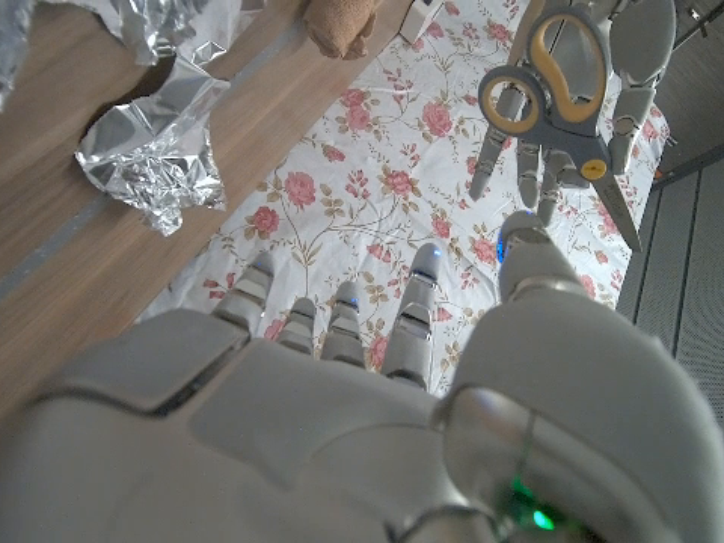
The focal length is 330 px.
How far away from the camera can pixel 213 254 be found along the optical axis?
0.59m

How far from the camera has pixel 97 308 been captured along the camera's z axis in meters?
0.40

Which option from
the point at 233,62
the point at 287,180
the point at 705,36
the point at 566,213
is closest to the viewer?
the point at 233,62

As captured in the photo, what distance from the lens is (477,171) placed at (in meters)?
0.32

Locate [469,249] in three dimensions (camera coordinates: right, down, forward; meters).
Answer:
(0.247, -0.045, 0.749)

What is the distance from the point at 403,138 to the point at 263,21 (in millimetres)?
460

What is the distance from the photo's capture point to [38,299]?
307mm

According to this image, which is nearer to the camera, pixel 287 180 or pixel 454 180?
pixel 287 180

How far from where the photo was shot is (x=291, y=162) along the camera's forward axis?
670 millimetres

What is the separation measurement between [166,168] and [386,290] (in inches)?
17.34

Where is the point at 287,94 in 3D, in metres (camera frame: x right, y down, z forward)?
(-0.107, -0.238, 0.504)

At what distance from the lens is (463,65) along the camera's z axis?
2.891 feet

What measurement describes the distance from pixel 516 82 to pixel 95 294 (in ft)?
1.47

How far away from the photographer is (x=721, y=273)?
1384mm

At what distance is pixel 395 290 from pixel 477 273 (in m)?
0.20

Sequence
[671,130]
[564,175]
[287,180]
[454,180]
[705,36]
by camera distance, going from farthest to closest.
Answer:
[671,130]
[705,36]
[454,180]
[287,180]
[564,175]

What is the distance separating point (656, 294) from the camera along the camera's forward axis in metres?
1.60

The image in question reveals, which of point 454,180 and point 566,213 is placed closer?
point 454,180

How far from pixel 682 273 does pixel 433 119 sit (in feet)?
5.31

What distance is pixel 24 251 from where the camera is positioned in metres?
0.26

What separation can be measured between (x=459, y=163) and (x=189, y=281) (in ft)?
2.02

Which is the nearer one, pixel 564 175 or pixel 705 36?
pixel 564 175

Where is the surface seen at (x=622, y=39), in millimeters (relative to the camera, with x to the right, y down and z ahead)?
(200, -164, 251)
